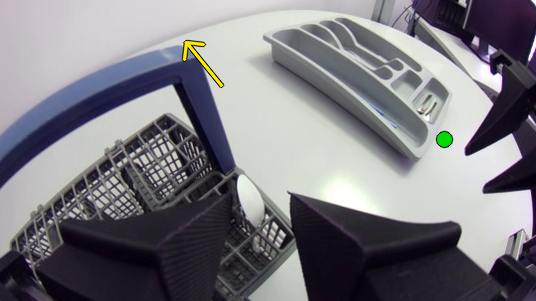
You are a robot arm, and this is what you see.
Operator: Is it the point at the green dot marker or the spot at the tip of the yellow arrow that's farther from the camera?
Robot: spot at the tip of the yellow arrow
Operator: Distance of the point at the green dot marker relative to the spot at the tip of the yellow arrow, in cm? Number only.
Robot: 62.2
